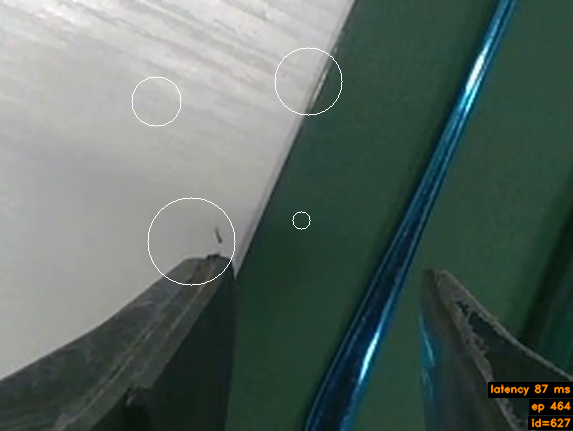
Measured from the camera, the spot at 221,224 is 20.9 cm away.
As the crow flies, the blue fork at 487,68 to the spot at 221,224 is 7.5 cm.
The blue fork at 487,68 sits 21.1 cm from the camera.
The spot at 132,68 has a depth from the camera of 19.8 cm.
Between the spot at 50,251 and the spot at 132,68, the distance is 4.5 cm.
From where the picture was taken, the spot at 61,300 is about 20.3 cm away.
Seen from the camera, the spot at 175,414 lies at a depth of 10.3 cm.
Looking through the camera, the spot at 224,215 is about 20.8 cm away.
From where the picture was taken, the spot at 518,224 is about 22.6 cm away.
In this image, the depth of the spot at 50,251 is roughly 20.1 cm.
